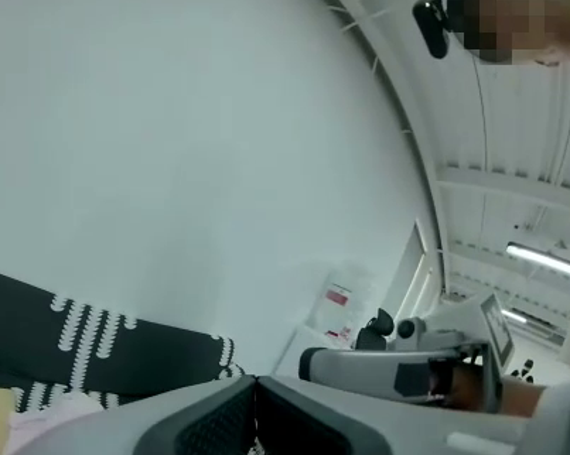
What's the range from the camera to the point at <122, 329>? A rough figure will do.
0.57 m
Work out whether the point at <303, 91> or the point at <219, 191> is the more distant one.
The point at <303, 91>
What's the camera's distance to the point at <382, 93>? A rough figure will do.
1.69 m
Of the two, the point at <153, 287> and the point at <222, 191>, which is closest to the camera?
The point at <153, 287>
